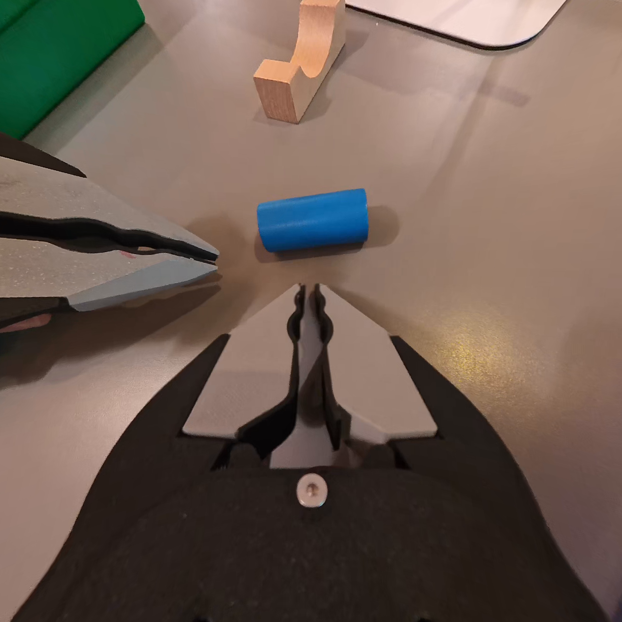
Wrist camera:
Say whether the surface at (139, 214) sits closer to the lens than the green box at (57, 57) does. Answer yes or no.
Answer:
yes
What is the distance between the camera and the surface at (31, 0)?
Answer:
about 8.1 in
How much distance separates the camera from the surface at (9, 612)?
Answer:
about 5.4 in
